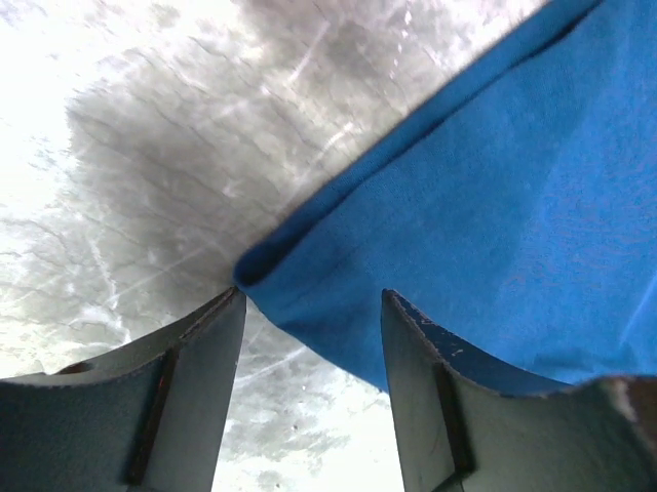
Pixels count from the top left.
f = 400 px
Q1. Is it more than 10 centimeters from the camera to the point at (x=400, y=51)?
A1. Yes

